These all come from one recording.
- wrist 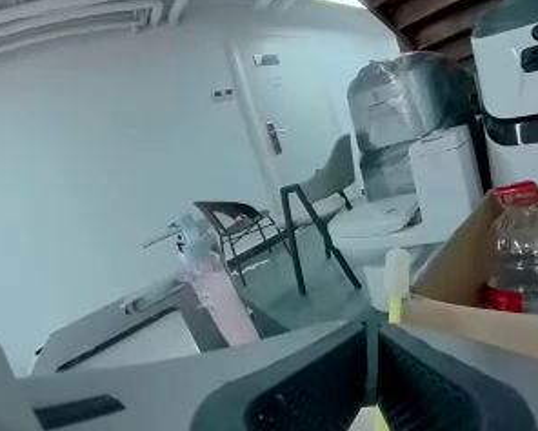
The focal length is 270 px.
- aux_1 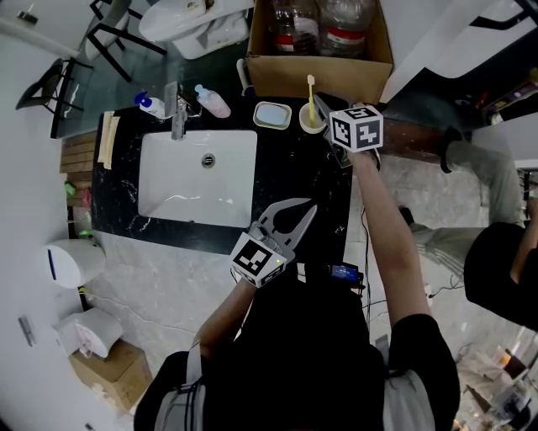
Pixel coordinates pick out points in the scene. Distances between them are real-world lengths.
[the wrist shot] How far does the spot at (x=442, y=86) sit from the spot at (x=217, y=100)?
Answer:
~6.7 ft
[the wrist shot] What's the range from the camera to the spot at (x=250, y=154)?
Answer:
~8.8 ft
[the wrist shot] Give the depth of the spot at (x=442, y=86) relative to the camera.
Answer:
~3.2 ft
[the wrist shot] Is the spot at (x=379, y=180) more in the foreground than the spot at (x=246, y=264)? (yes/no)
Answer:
yes
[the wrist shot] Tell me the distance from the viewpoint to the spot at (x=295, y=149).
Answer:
~9.4 ft
